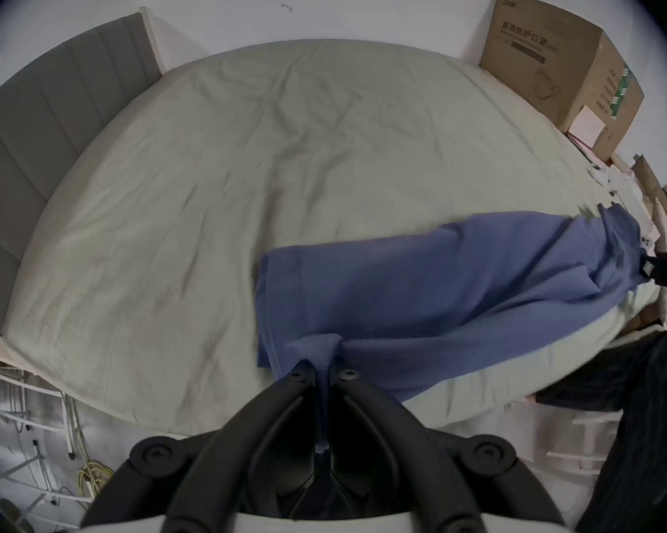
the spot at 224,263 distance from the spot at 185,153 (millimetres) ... 197
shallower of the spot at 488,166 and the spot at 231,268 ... spot at 231,268
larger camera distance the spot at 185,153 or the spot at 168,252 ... spot at 185,153
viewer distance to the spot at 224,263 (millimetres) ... 171
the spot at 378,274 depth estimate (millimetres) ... 171
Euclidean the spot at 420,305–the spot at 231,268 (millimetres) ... 150
